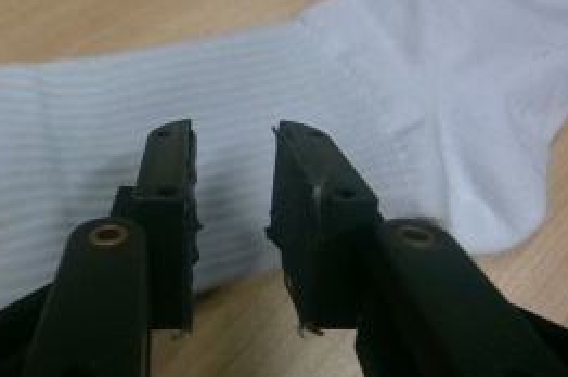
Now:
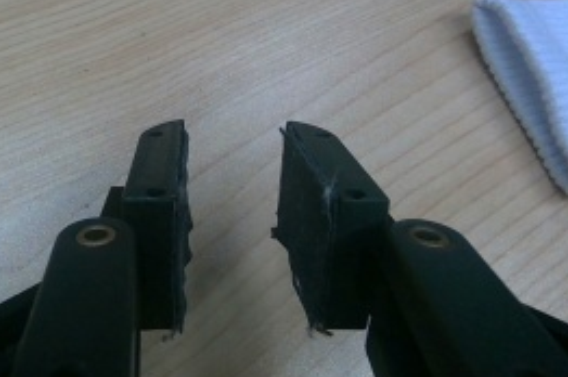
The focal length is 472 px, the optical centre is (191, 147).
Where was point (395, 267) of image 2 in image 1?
on the gripper
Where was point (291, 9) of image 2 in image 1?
[115, 34]
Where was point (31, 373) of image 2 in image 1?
on the gripper
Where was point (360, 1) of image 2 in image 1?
[194, 14]
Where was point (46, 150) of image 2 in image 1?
out of view
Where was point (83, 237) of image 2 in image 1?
on the gripper
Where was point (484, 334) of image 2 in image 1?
on the gripper
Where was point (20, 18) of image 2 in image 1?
out of view
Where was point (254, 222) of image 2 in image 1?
hidden
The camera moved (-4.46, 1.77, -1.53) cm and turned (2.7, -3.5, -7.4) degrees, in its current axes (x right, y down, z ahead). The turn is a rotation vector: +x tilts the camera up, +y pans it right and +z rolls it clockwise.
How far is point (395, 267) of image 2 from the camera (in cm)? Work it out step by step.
Same point in image 1: it moves with the camera, so can't triangulate
Depth by eye ≈ 6.7 cm
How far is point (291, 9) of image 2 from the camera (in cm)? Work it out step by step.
Same point in image 1: (115, 34)
Lens distortion: small
Without the rotation = (115, 34) rotated by (-2.7, 3.5, 7.4) degrees = (158, 51)
Disparity in x = 158 - 291 = -133 px
Pixels from centre = 158 - 191 = -33 px
Depth = (focal length × move right - pixels from centre × move ahead) / disparity = (472 × (-4.46) - (-33) × (-1.53)) / (-133) = (-2105.12 - 50.49) / (-133) = -2155.61 / (-133) = 16.2 cm
